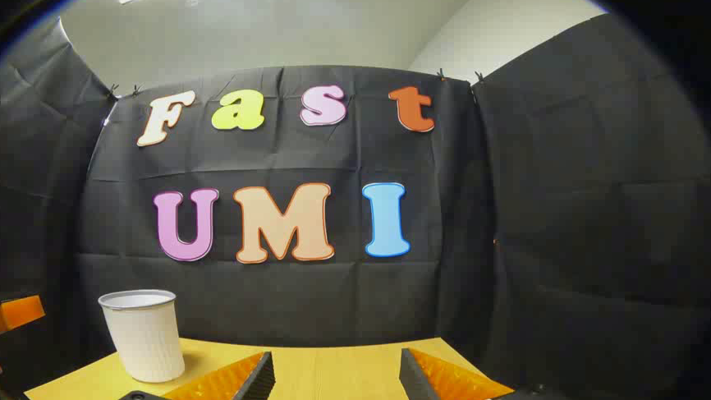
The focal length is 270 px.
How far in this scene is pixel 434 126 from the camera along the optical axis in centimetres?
117.8

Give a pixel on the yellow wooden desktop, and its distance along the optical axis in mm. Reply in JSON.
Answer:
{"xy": [336, 397], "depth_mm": 473}

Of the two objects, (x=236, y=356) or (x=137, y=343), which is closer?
(x=137, y=343)

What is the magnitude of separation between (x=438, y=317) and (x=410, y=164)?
2.428 ft

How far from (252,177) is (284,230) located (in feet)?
0.944

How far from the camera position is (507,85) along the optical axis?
1020 mm

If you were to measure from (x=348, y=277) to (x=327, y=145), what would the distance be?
0.613 metres

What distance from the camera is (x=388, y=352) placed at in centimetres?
77.0

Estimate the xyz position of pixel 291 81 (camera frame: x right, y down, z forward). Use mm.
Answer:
(-302, -680, 1163)

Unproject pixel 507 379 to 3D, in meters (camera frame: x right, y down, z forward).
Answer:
(0.689, 0.823, 0.731)

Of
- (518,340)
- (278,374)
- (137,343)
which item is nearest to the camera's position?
(137,343)

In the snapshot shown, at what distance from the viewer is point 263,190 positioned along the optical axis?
0.994 m

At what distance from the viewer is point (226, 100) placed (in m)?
1.094

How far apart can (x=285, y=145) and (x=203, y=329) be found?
3.091 feet

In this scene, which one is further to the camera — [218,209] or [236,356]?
[218,209]

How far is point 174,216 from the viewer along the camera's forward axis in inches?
36.40

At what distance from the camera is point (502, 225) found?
1032 millimetres

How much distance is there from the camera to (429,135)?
116.7cm
